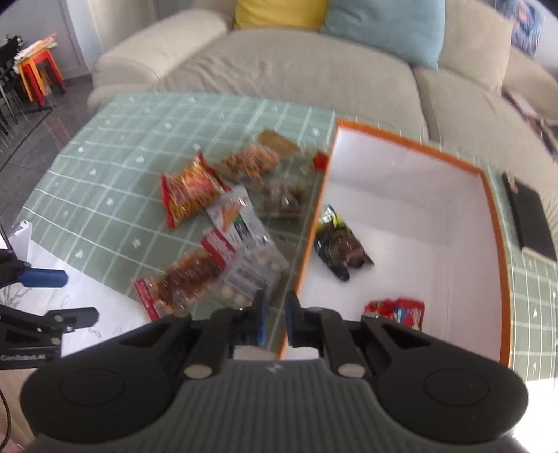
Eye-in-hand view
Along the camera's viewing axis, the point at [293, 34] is 72.8 cm out.
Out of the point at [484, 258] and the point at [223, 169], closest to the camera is the point at [484, 258].
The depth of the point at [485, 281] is 21.9 cm.
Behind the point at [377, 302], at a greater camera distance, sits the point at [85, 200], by 8.9 cm.
